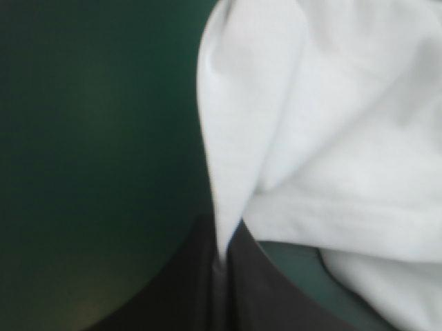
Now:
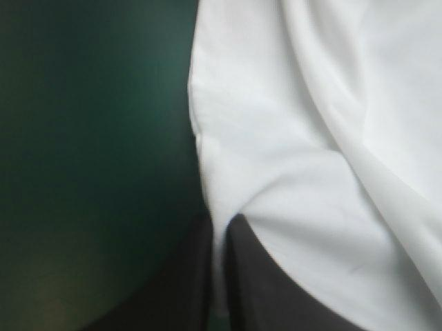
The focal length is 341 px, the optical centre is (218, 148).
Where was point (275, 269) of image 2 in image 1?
on the gripper
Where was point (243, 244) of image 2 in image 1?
on the gripper
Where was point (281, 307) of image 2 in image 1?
on the gripper
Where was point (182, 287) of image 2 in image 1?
on the gripper
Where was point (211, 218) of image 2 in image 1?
on the gripper
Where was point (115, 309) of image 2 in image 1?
on the gripper
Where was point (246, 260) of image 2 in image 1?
on the gripper
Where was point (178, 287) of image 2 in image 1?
on the gripper
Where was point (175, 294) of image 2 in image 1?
on the gripper
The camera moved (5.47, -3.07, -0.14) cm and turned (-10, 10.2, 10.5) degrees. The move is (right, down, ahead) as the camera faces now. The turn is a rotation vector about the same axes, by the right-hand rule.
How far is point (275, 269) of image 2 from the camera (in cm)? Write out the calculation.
In image 1: it moves with the camera, so can't triangulate
Depth by eye ≈ 8.2 cm
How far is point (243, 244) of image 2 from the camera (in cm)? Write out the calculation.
In image 1: it moves with the camera, so can't triangulate
Depth by eye ≈ 9.3 cm
